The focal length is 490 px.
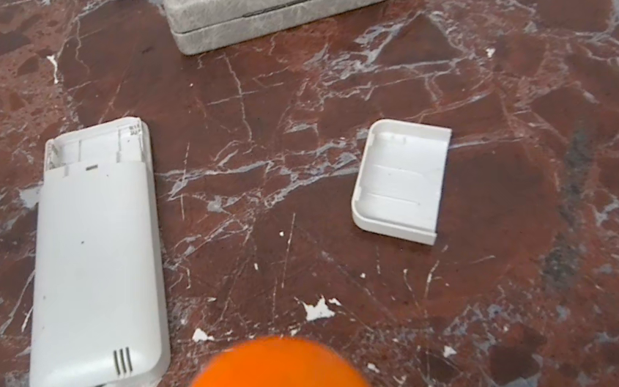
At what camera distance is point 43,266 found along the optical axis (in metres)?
0.207

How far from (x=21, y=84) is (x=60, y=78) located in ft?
0.084

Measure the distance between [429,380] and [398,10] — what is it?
20.2cm

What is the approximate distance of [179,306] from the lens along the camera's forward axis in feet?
0.697

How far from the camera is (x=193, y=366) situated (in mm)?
199

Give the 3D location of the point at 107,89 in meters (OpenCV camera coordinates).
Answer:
(-0.122, -0.059, 0.285)

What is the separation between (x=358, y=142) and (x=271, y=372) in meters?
0.191

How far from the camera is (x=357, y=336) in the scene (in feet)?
0.666

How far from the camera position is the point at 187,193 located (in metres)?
0.243

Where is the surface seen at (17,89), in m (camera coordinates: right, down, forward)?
(-0.182, -0.060, 0.289)

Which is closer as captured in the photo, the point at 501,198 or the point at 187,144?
the point at 501,198

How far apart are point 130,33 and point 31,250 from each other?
14.8cm

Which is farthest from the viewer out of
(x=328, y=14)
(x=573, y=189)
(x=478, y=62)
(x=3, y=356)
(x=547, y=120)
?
(x=328, y=14)

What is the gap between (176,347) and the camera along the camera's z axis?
8.00 inches

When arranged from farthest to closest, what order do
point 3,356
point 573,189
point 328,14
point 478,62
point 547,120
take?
point 328,14 > point 478,62 > point 547,120 > point 573,189 > point 3,356

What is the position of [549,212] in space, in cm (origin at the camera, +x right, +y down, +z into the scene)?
(10.3, 0.7, 22.8)

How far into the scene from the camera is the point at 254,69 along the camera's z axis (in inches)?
11.21

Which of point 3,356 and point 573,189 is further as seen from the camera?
point 573,189

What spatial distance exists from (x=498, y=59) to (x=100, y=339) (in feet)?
0.777

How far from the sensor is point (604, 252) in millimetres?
217

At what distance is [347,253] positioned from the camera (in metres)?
0.221

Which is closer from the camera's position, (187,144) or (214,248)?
(214,248)

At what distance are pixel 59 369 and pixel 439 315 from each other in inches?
5.91
